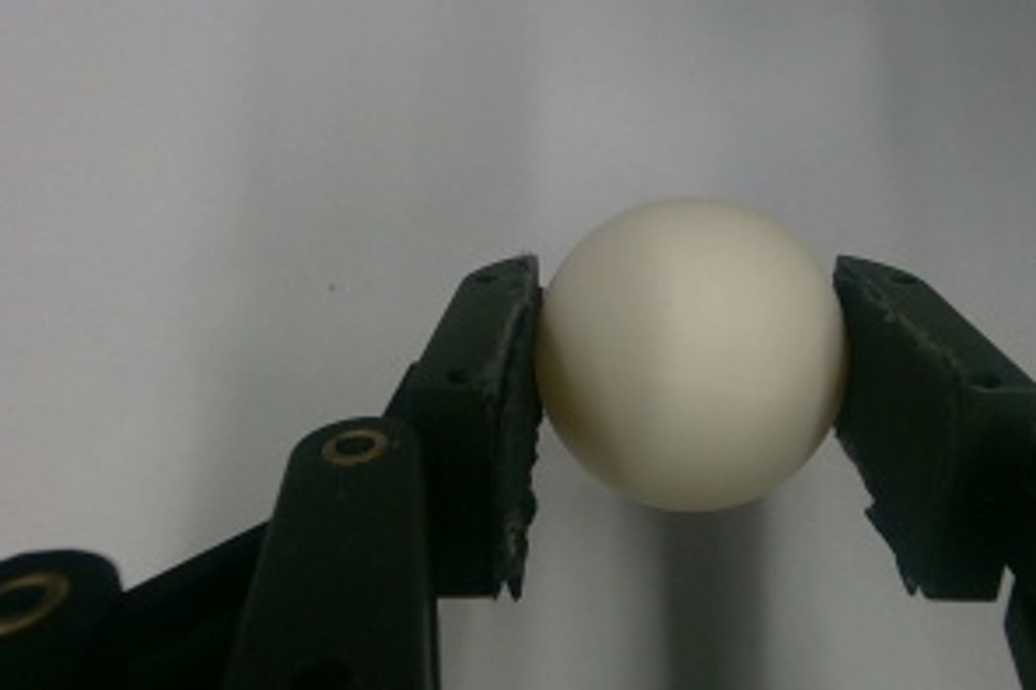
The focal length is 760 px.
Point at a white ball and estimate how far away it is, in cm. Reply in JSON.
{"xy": [694, 330], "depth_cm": 7.3}
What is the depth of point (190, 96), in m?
0.170
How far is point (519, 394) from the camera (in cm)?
7.9
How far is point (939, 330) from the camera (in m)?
0.074
